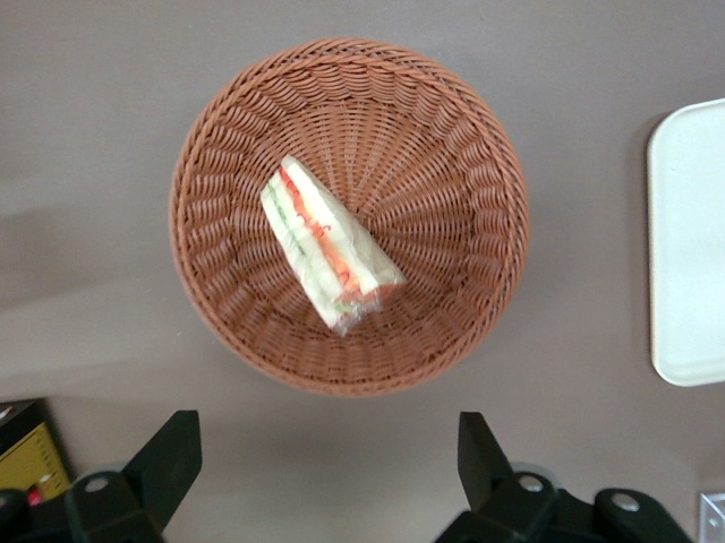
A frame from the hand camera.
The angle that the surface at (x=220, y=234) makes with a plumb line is 30°.
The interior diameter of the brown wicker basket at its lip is 11 in.
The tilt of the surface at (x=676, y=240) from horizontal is 1°.
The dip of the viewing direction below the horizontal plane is 74°.
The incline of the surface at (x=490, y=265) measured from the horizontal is 63°.
